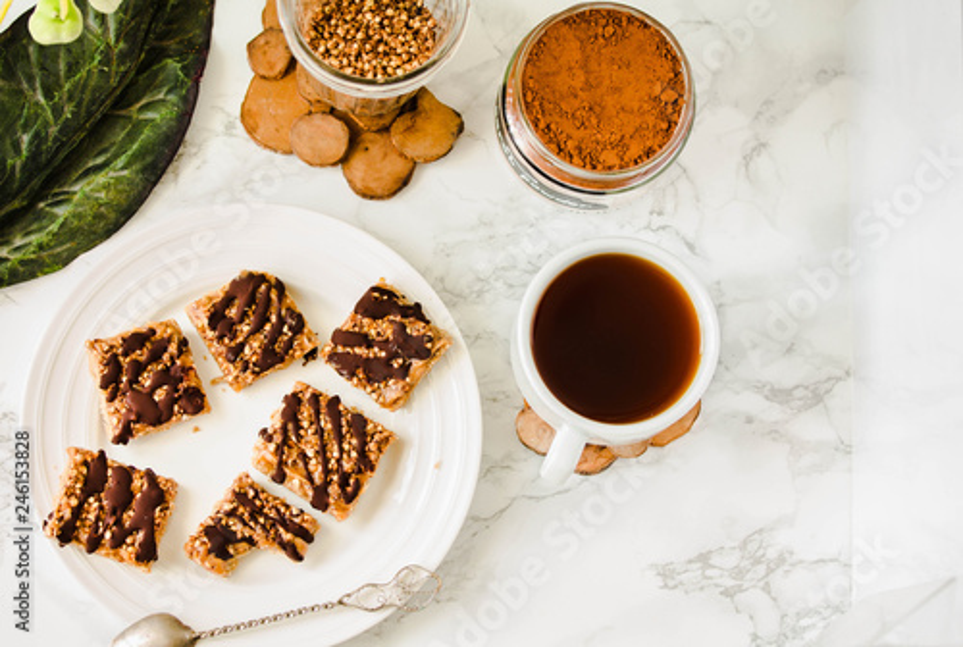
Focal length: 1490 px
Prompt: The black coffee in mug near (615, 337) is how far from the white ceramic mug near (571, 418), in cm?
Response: About 5.1 centimeters.

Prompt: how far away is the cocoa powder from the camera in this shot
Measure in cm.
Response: 65.5 centimeters or so.

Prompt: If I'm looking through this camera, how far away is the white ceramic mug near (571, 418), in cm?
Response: I'd say 63.9 centimeters.

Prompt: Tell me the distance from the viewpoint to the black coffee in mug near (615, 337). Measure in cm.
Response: That's 67.1 centimeters.

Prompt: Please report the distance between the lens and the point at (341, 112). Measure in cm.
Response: Roughly 69.4 centimeters from the viewpoint.

